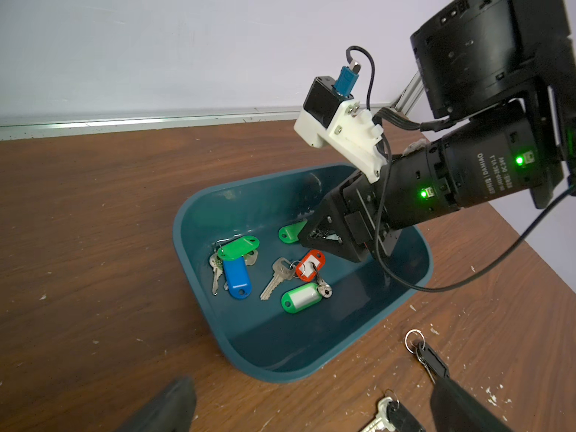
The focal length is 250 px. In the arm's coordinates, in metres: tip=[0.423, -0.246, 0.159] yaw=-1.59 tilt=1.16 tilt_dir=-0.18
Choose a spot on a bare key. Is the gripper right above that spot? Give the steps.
Bare key: pixel (283, 273)
Going straight down, the gripper lands at: (247, 417)
Offset right in the image ≈ 0.022 m
Offset up in the image ≈ 0.124 m
Image right, in the arm's axes = (cos(yaw), sin(yaw)) = (cos(-1.59), sin(-1.59)) = (-0.019, -1.000)
Image up, in the arm's axes = (-sin(yaw), cos(yaw)) = (1.000, -0.019)
Move = offset right × image right + offset up × image up = 0.022 × (-0.019, -1.000) + 0.124 × (1.000, -0.019) = (0.124, -0.024) m
Goal = tip + move = (0.423, -0.246) + (0.124, -0.024) = (0.547, -0.270) m
Distance to move = √(0.124² + (-0.024)²) = 0.126 m
Lined up (within 0.02 m)? 0.126 ≥ 0.02, so no
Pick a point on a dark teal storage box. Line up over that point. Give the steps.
Dark teal storage box: pixel (276, 346)
Going straight down, the gripper lands at: (247, 417)
Offset right in the image ≈ 0.019 m
Offset up in the image ≈ 0.053 m
Image right, in the arm's axes = (cos(yaw), sin(yaw)) = (cos(-1.59), sin(-1.59)) = (-0.019, -1.000)
Image up, in the arm's axes = (-sin(yaw), cos(yaw)) = (1.000, -0.019)
Move = offset right × image right + offset up × image up = 0.019 × (-0.019, -1.000) + 0.053 × (1.000, -0.019) = (0.053, -0.020) m
Goal = tip + move = (0.423, -0.246) + (0.053, -0.020) = (0.476, -0.266) m
Distance to move = √(0.053² + (-0.020)²) = 0.057 m
Already lined up (within 0.02 m)? 0.057 ≥ 0.02, so no
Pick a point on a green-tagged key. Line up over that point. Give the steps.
Green-tagged key: pixel (246, 243)
Going straight down, the gripper lands at: (247, 417)
Offset right in the image ≈ -0.024 m
Offset up in the image ≈ 0.147 m
Image right, in the arm's axes = (cos(yaw), sin(yaw)) = (cos(-1.59), sin(-1.59)) = (-0.019, -1.000)
Image up, in the arm's axes = (-sin(yaw), cos(yaw)) = (1.000, -0.019)
Move = offset right × image right + offset up × image up = -0.024 × (-0.019, -1.000) + 0.147 × (1.000, -0.019) = (0.147, 0.021) m
Goal = tip + move = (0.423, -0.246) + (0.147, 0.021) = (0.570, -0.225) m
Distance to move = √(0.147² + 0.021²) = 0.148 m
Already lined up (within 0.02 m)? 0.148 ≥ 0.02, so no
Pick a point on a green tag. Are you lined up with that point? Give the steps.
Green tag: pixel (289, 233)
Going straight down, the gripper lands at: (247, 417)
Offset right in the image ≈ 0.024 m
Offset up in the image ≈ 0.174 m
Image right, in the arm's axes = (cos(yaw), sin(yaw)) = (cos(-1.59), sin(-1.59)) = (-0.019, -1.000)
Image up, in the arm's axes = (-sin(yaw), cos(yaw)) = (1.000, -0.019)
Move = offset right × image right + offset up × image up = 0.024 × (-0.019, -1.000) + 0.174 × (1.000, -0.019) = (0.174, -0.027) m
Goal = tip + move = (0.423, -0.246) + (0.174, -0.027) = (0.597, -0.273) m
Distance to move = √(0.174² + (-0.027)²) = 0.176 m
Lined up (within 0.02 m)? 0.176 ≥ 0.02, so no
